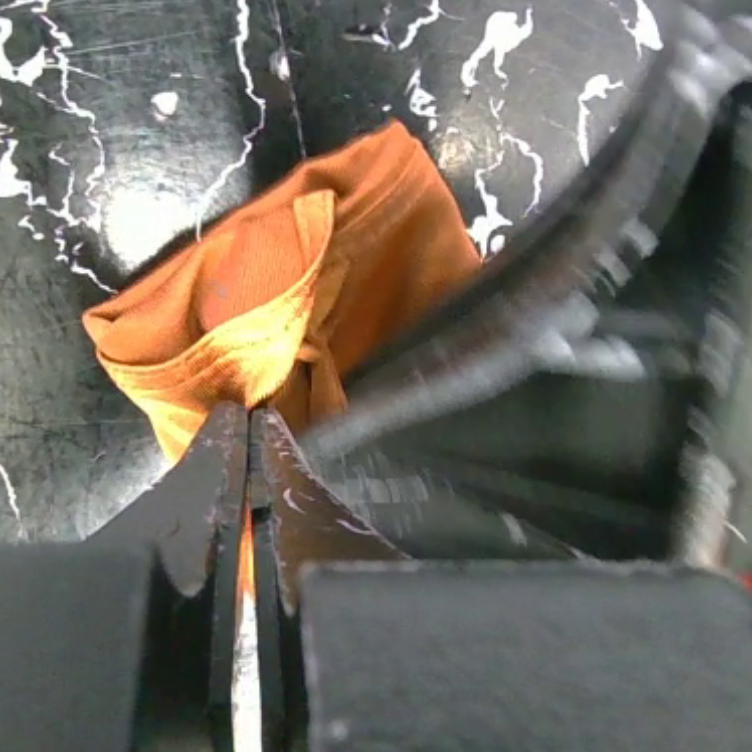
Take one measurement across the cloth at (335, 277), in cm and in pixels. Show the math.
Real size ≈ 8.1 cm
Endpoints: (143, 410), (451, 198)
Size in pixels = √((451 - 143)² + (410 - 198)²) = 374 px
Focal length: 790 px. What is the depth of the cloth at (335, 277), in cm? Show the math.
Depth = focal length · real size / size in pixels = 790 · 8.1 / 374 = 17.1 cm
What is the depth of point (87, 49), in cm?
16.1
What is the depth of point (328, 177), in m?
0.17
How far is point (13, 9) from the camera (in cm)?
15.6
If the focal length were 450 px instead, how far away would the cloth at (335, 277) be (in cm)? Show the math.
Depth = focal length · real size / size in pixels = 450 · 8.1 / 374 = 9.7 cm
